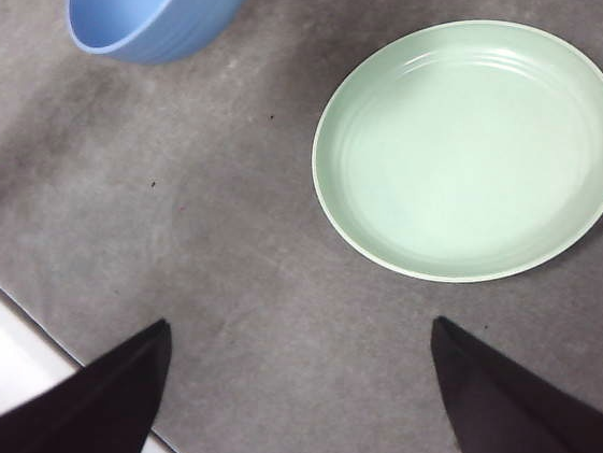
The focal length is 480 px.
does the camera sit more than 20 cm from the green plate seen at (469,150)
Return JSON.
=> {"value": true}
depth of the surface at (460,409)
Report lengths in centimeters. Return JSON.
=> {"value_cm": 10.5}
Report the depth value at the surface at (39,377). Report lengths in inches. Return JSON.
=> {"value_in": 15.6}
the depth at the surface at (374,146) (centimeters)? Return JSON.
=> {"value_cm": 36.8}
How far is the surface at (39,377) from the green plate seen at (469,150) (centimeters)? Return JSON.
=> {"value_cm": 37.9}
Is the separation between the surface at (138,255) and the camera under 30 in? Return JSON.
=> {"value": true}
